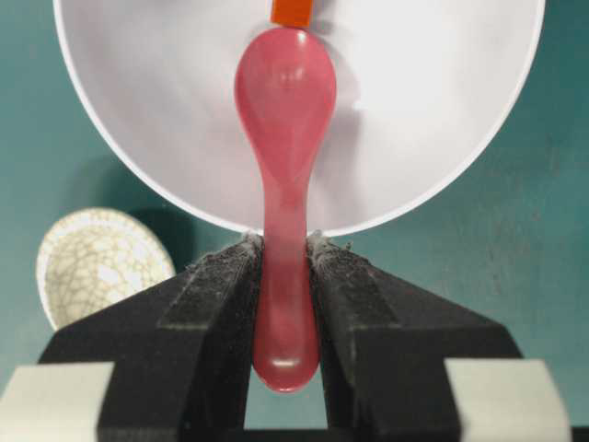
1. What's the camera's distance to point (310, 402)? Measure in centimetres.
30 cm
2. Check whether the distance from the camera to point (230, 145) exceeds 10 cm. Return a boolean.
true
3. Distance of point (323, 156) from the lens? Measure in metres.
0.23 m
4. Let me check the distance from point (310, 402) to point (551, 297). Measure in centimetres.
13 cm
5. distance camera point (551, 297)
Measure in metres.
0.28 m
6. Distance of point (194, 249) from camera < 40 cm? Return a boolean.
true
